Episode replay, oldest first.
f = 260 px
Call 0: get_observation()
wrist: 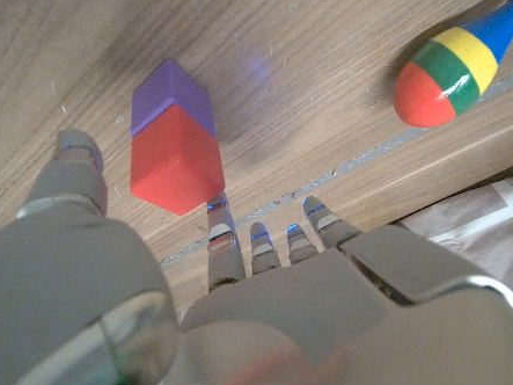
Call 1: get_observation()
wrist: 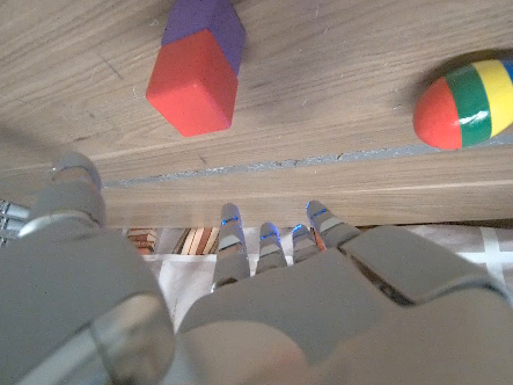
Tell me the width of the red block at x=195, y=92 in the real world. 54 mm
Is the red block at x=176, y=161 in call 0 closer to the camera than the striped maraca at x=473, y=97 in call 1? yes
